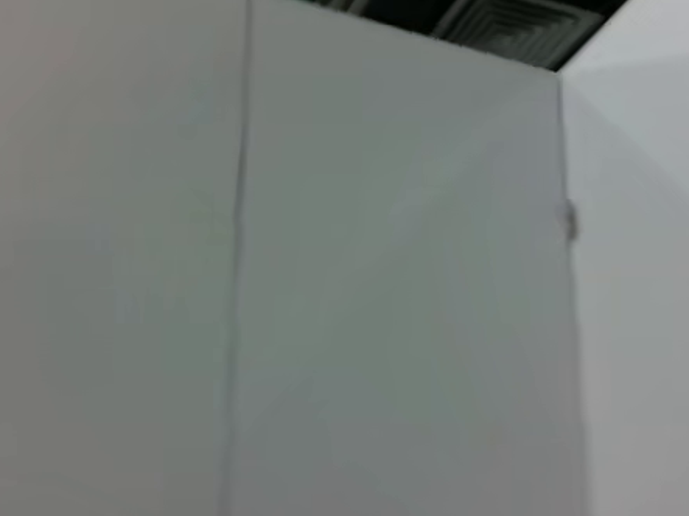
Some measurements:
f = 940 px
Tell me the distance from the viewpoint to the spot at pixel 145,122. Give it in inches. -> Approximately 35.5 in
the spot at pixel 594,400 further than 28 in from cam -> Yes
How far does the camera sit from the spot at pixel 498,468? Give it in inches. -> Approximately 37.3 in
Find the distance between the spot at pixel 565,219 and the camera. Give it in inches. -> Approximately 42.2 in
